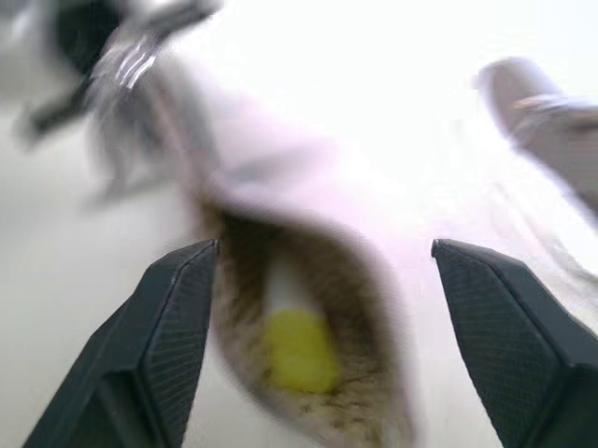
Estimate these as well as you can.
The distance from the camera to the point at column 495, row 294 is 7.2 centimetres.
Of the point at column 196, row 272 and the point at column 324, row 386, the one sitting further away is the point at column 324, row 386.
The actual distance between the point at column 493, row 354 and the point at column 483, row 392 is close to 1.0 centimetres.
The point at column 189, row 343 has a depth from the camera of 7.5 centimetres.
The vector from the point at column 324, row 386 to the point at column 519, row 315 has a length of 16.7 centimetres.
Taking depth into account, the point at column 196, row 272 and the point at column 495, row 294 are 6.2 centimetres apart.
From where the picture was taken, the point at column 519, row 315 is about 6.5 centimetres away.
